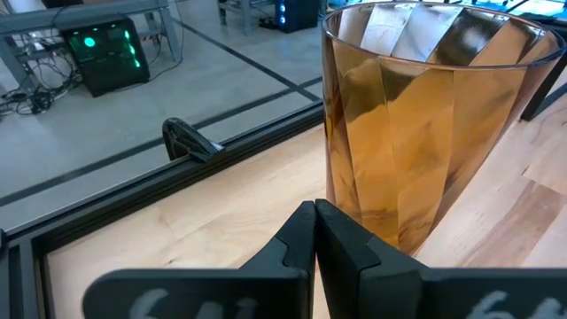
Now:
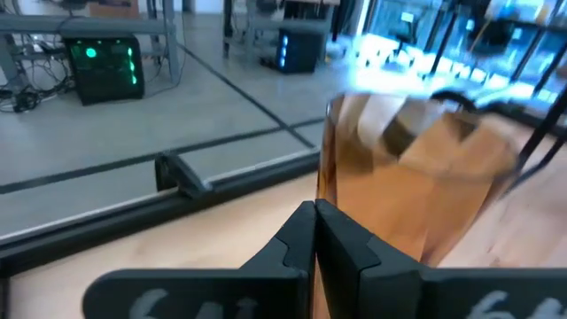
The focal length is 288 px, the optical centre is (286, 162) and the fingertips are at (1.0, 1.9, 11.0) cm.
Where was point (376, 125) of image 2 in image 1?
[383, 38]
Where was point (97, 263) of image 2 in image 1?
[123, 235]
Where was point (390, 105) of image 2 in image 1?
[399, 13]
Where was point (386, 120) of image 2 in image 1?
[395, 29]
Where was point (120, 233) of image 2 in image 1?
[140, 203]
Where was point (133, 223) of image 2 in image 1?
[151, 192]
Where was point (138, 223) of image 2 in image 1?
[156, 192]
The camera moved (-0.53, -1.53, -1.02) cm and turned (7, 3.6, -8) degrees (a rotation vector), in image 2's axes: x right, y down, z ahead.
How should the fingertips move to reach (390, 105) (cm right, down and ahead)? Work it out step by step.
Same point in image 1: (399, 13)
Lens distortion: small
Corrected for the turn = (399, 13) rotated by (-7, -3.6, 8) degrees = (389, 72)
Shift in y = 72 − 105 = -33 px
Pixels from centre = 72 − 162 = -90 px
Depth = (focal length × move down − pixels from centre × move ahead) ÷ shift = (288 × (-1.53) − (-90) × (-1.02)) ÷ (-33) = (-440.64 − 91.8) ÷ (-33) = -532.44 ÷ (-33) = 16.1 cm
Right of the camera = (x − centre x) × depth ÷ focal length = (390 − 286) × 16.1 ÷ 288 = 5.8 cm
Down from the camera = (y − centre y) × depth ÷ focal length = (105 − 162) × 16.1 ÷ 288 = -3.2 cm
From the fingertips = (right, down, depth) − fingertips = (5.8, -3.2, 16.1) − (1.0, 1.9, 11.0) = (4.8, -5.1, 5.1) cm
If I closed now, would that point be between the fingertips? no
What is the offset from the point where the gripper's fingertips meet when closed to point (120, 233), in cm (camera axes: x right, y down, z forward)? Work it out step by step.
Same point in image 1: (140, 203)
Lens distortion: small
Corrected for the turn = (140, 203) rotated by (-7, -3.6, 8) degrees = (106, 218)
Shift in y = 218 − 233 = -15 px
Pixels from centre = 218 − 162 = 56 px
Depth = (focal length × move down − pixels from centre × move ahead) ÷ shift = (288 × (-1.53) − 56 × (-1.02)) ÷ (-15) = (-440.64 − (-57.12)) ÷ (-15) = -383.52 ÷ (-15) = 25.6 cm
Right of the camera ≈ -15.0 cm
Down from the camera ≈ 6.4 cm
From the fingertips = (right, down, depth) − fingertips = (-15.0, 6.4, 25.6) − (1.0, 1.9, 11.0) = (-16.0, 4.5, 14.6) cm
If I closed now, would that point be between the fingertips? no
